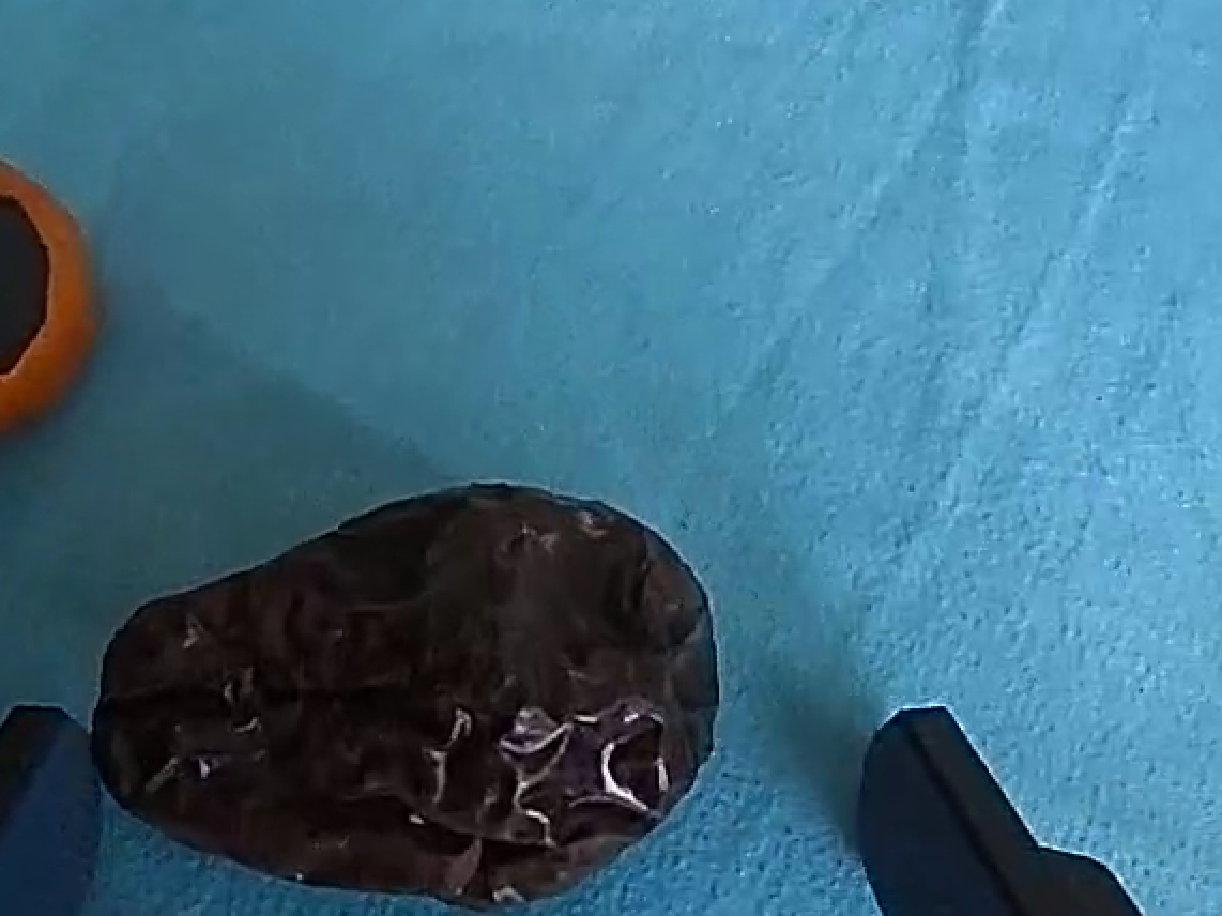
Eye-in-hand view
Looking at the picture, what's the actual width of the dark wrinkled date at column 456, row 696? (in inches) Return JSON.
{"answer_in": 1.3}

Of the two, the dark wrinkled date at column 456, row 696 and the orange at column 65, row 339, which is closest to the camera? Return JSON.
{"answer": "dark wrinkled date"}

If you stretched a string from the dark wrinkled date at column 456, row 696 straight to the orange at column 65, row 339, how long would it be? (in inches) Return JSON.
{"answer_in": 2.7}

